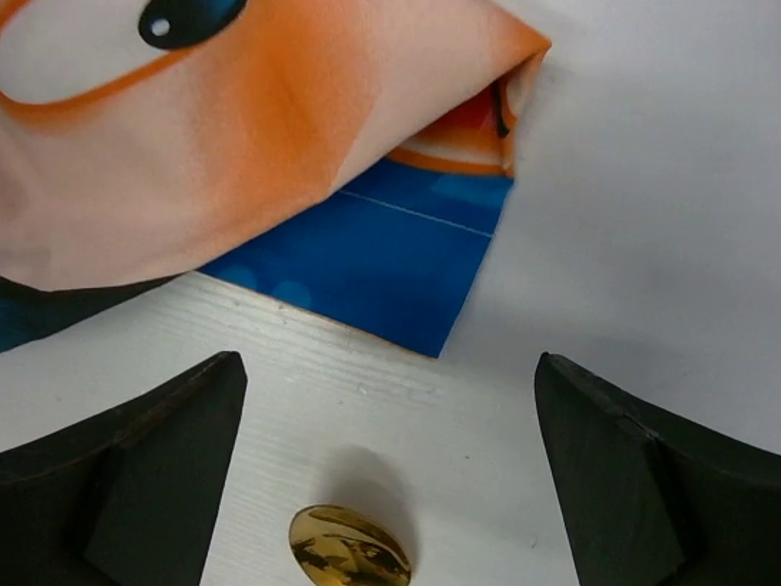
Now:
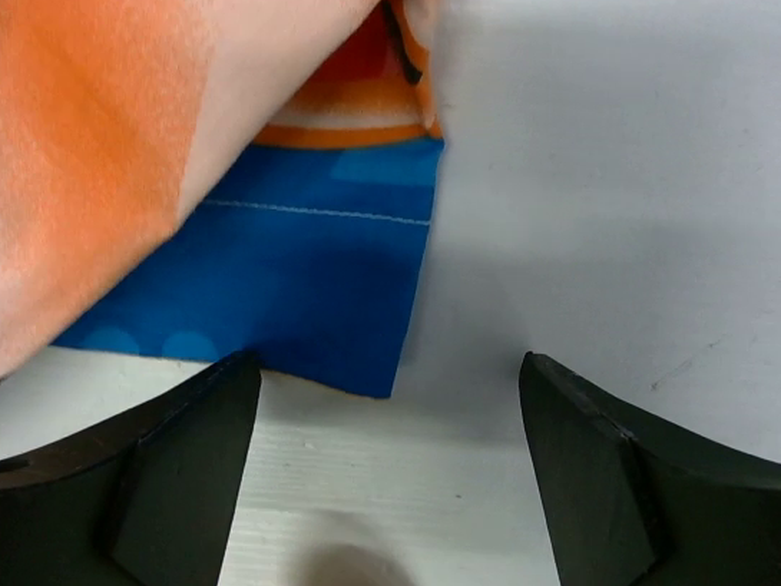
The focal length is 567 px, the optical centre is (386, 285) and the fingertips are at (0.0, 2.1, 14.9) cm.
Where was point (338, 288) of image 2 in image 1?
[415, 270]
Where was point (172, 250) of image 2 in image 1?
[303, 219]
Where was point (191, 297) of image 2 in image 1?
[305, 256]
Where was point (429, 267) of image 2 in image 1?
[484, 269]
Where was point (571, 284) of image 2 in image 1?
[585, 305]
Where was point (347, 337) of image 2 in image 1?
[413, 307]
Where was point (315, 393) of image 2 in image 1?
[378, 346]
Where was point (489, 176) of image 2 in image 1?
[540, 212]
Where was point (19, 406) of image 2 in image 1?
[152, 311]
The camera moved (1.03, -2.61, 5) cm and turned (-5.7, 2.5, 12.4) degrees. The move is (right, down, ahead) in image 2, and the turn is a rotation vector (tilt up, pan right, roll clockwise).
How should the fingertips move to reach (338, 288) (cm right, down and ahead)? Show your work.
Same point in image 1: (415, 270)
Lens distortion: small
With the camera's turn undone = (415, 270) rotated by (5.7, -2.5, -12.4) degrees = (381, 210)
Disparity in y = 210 - 288 = -78 px
Pixels from centre = 210 - 285 = -75 px
Depth = (focal length × move down - pixels from centre × move ahead) / disparity = (567 × (-2.61) - (-75) × 5) / (-78) = (-1479.87 - (-375)) / (-78) = -1104.87 / (-78) = 14.2 cm
Right of the camera = (x - centre x) × depth / focal length = (338 - 386) × 14.2 / 567 = -1.2 cm
Down from the camera = (y - centre y) × depth / focal length = (288 - 285) × 14.2 / 567 = 0.1 cm
Offset = (right, down, depth) - fingertips = (-1.2, 0.1, 14.2) - (0.0, 2.1, 14.9) = (-1.2, -2.0, -0.7) cm
Would closing now pinch that exact spot? no
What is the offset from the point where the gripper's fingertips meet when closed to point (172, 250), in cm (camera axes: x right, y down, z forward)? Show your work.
Same point in image 1: (303, 219)
Lens distortion: small
With the camera's turn undone = (303, 219) rotated by (5.7, -2.5, -12.4) degrees = (258, 183)
Disparity in x = 258 - 172 = 86 px
Pixels from centre = 258 - 386 = -128 px
Depth = (focal length × move right - pixels from centre × move ahead) / disparity = (567 × 1.03 - (-128) × 5) / 86 = (584.01 - (-640)) / 86 = 1224.01 / 86 = 14.2 cm
Right of the camera = (x - centre x) × depth / focal length = (172 - 386) × 14.2 / 567 = -5.4 cm
Down from the camera = (y - centre y) × depth / focal length = (250 - 285) × 14.2 / 567 = -0.9 cm
Offset = (right, down, depth) - fingertips = (-5.4, -0.9, 14.2) - (0.0, 2.1, 14.9) = (-5.4, -3.0, -0.7) cm
Would closing now pinch that exact spot? no
